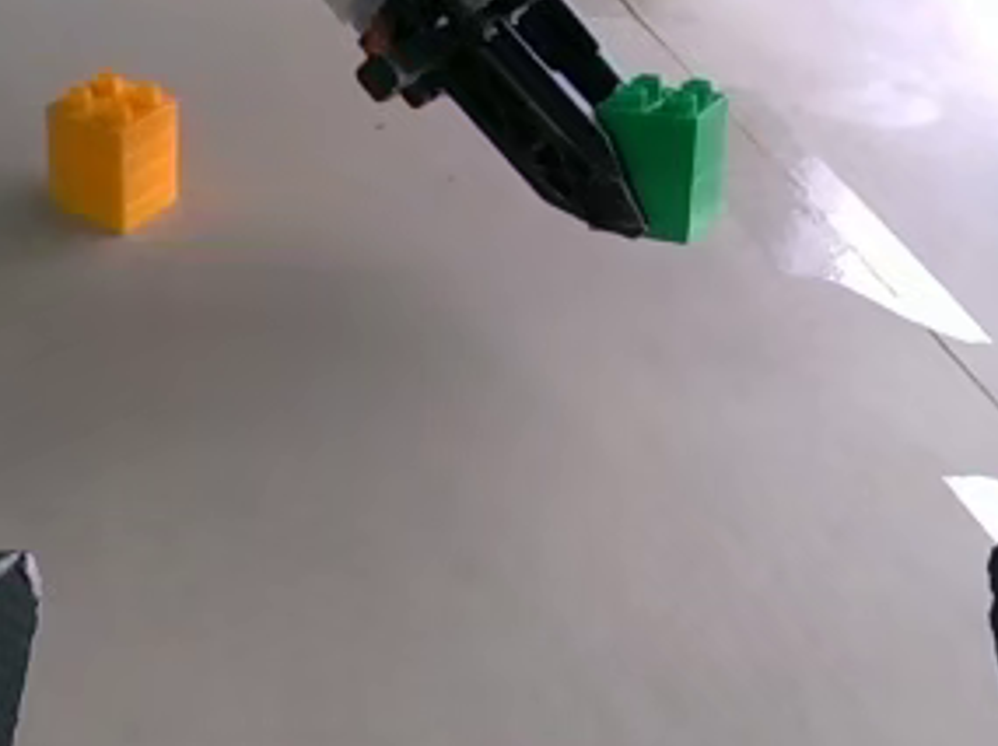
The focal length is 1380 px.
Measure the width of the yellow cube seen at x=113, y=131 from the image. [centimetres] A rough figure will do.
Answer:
4
